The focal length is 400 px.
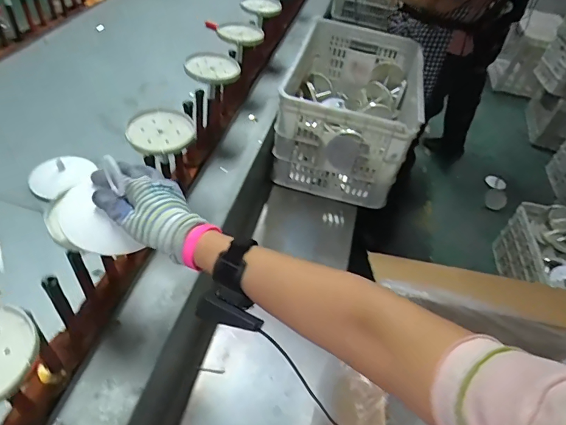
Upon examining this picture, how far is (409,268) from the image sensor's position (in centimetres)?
89.9

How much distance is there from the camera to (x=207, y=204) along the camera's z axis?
828 mm

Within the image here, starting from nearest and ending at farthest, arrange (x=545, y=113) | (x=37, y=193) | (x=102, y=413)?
(x=102, y=413), (x=37, y=193), (x=545, y=113)

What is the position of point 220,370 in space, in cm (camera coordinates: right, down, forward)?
(-12.1, 30.4, 78.0)

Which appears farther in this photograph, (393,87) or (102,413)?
(393,87)

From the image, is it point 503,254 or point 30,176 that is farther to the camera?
point 503,254

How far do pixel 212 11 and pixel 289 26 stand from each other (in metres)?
0.276

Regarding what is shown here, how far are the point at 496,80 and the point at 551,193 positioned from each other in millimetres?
780

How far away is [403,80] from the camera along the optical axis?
4.008 ft

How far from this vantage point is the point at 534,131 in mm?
2349

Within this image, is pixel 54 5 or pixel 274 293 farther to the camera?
pixel 54 5

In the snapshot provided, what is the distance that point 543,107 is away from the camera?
2242mm

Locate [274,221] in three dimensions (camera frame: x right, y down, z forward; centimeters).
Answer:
(-2.3, 2.4, 104.9)

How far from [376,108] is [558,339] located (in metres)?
0.670

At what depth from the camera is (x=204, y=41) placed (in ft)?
3.907

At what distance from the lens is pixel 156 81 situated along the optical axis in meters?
1.072

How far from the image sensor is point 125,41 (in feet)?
3.918

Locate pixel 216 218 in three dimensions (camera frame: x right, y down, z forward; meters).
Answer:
(-0.133, 0.013, 0.805)

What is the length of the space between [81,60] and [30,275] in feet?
2.296

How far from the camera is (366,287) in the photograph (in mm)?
364

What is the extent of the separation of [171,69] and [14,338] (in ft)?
2.847

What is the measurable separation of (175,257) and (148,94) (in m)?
0.743

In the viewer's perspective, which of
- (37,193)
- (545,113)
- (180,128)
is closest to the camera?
(180,128)
